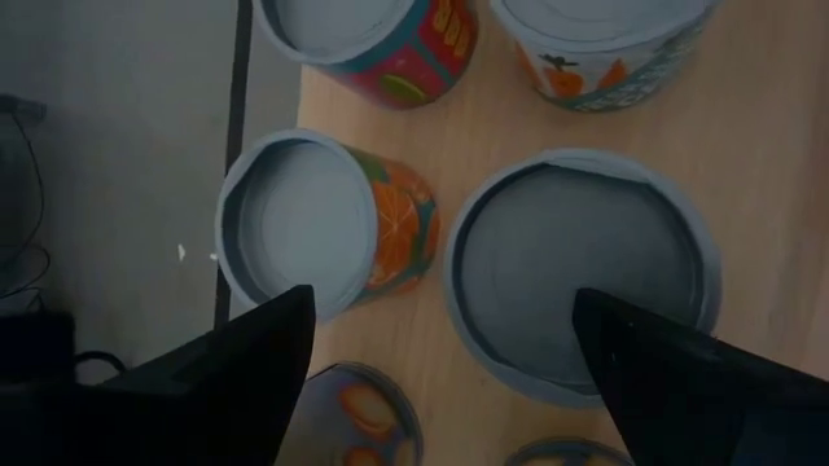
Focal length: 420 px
How much space is there between your fingertips and the can @ (393, 45)? (Unit: cm)

8.0 cm

